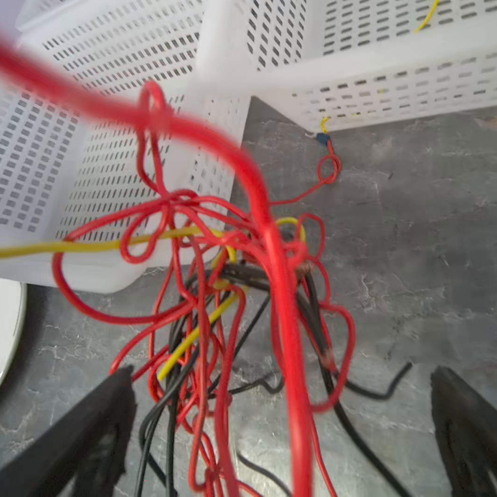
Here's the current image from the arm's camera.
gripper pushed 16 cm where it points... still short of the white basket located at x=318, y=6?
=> Yep
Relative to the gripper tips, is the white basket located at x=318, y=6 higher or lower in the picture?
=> Higher
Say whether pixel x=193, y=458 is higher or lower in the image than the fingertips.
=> Lower
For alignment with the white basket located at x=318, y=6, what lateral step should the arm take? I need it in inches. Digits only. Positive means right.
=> 1.6
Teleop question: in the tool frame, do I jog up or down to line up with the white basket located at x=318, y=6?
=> up
